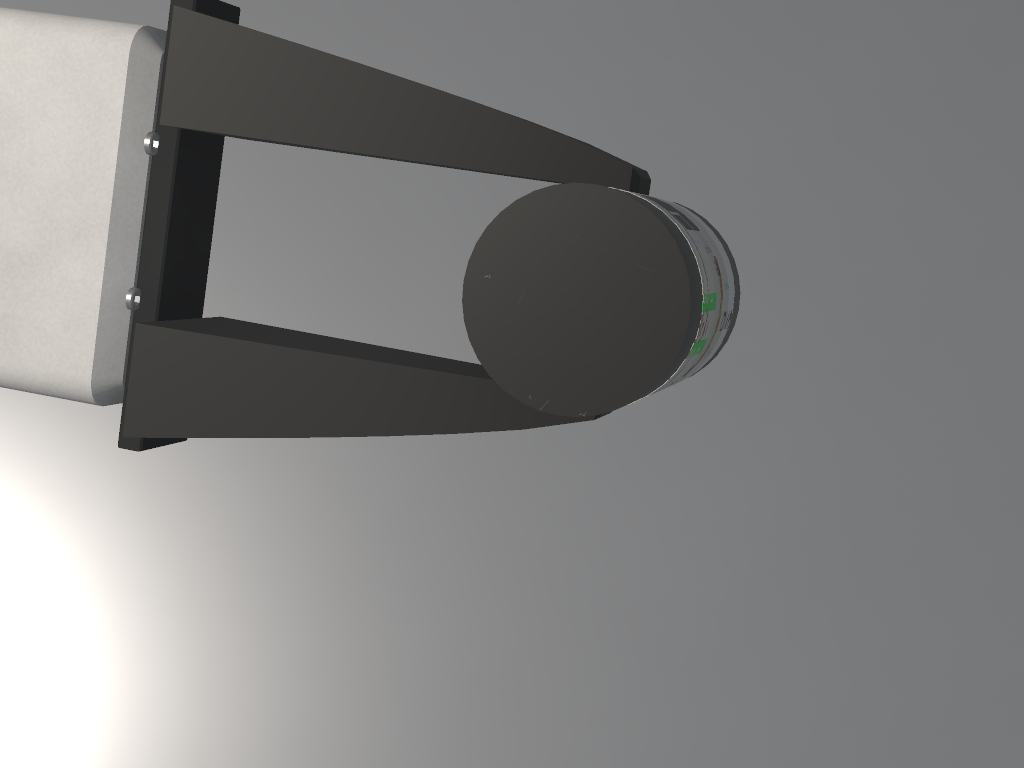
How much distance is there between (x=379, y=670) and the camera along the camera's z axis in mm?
499

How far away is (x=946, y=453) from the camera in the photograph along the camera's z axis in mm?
517

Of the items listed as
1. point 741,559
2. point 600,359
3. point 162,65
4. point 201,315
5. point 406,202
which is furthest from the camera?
point 406,202

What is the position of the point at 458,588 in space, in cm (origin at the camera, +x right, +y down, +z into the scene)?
(-1.6, 6.2, 50.6)

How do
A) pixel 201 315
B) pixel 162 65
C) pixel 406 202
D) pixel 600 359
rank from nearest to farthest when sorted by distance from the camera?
pixel 600 359 < pixel 162 65 < pixel 201 315 < pixel 406 202

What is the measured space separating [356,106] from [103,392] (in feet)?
0.280

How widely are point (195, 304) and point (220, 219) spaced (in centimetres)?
16.8

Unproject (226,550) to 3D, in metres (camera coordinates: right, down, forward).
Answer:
(-0.088, 0.051, 0.511)

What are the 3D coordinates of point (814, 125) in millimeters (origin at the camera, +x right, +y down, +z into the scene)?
(100, -86, 550)

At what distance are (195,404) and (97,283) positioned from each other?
0.035 m

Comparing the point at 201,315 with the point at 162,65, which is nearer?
the point at 162,65

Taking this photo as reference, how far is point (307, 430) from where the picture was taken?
1.150ft

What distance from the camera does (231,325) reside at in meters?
0.378

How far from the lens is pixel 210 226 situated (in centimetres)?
38.2

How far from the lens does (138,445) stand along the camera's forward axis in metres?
0.366

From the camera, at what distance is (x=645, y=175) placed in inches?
13.68

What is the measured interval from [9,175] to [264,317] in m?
0.174

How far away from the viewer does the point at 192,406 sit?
35.4 centimetres

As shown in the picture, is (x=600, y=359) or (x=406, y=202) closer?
(x=600, y=359)

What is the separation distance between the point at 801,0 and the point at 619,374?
1.008 feet

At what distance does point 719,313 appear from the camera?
13.03 inches

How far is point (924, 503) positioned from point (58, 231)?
0.281m

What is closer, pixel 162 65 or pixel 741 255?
pixel 162 65
